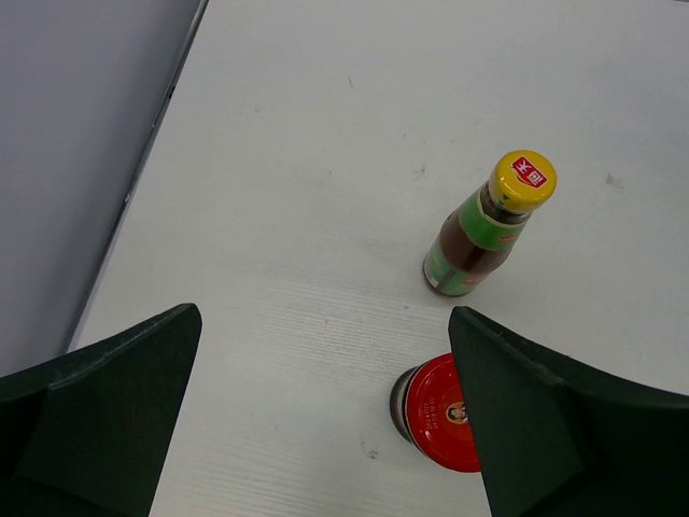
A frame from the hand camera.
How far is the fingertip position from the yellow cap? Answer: 13.1 centimeters
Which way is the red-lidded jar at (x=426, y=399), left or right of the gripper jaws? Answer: right
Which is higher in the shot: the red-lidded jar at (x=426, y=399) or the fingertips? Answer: the fingertips
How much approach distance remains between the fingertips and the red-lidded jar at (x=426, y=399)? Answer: 1.1 centimeters
